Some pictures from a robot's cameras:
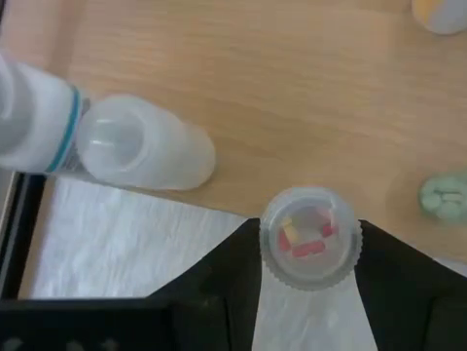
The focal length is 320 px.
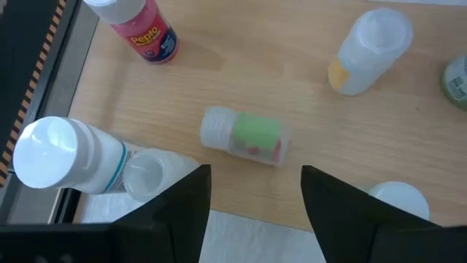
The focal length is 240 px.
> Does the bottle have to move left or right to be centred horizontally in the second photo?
Left
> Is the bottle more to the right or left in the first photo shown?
Left
